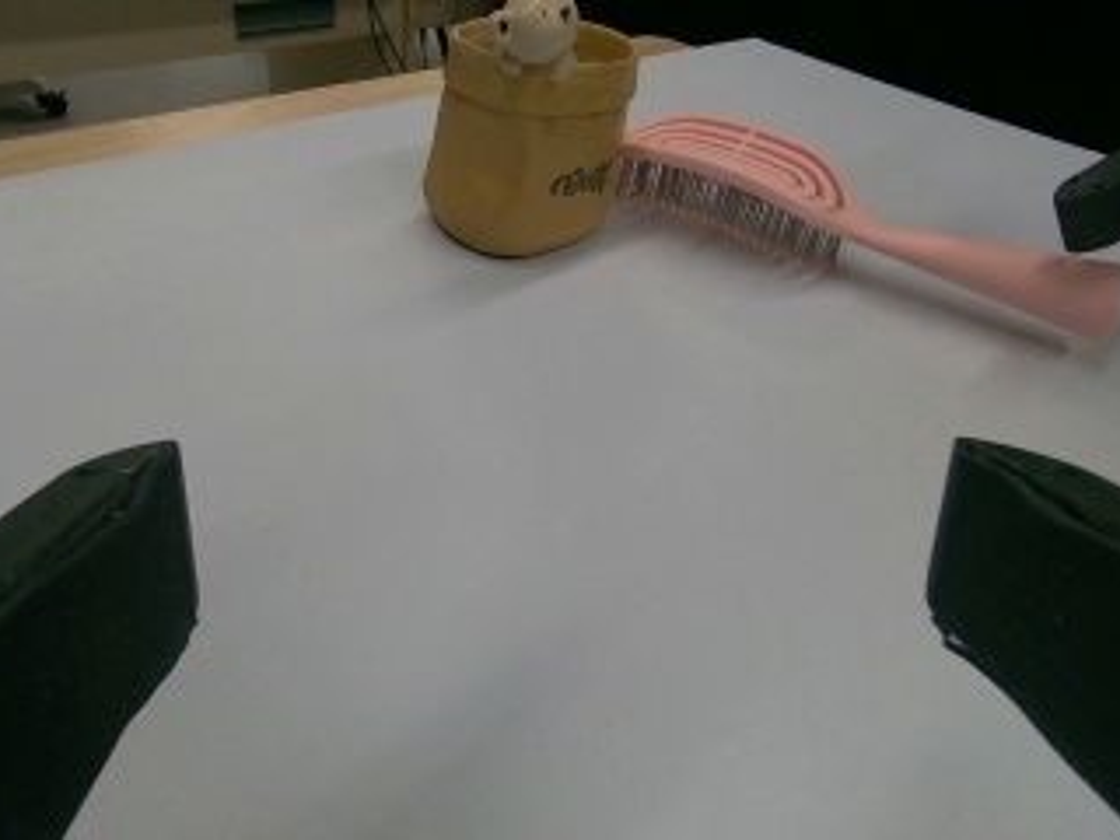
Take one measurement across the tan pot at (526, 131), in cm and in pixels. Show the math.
Actual span ≈ 7.4 cm
Edges: (439, 119), (618, 153)
Apparent span = √((618 - 439)² + (153 - 119)²) = 182 px
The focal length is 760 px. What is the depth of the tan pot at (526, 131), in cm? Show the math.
Depth = focal length · actual span / apparent span = 760 · 7.4 / 182 = 30.9 cm
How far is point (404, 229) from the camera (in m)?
0.334
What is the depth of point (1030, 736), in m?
0.176
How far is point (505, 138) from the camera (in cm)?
28.8
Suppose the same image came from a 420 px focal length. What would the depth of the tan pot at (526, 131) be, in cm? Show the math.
Depth = focal length · actual span / apparent span = 420 · 7.4 / 182 = 17.1 cm
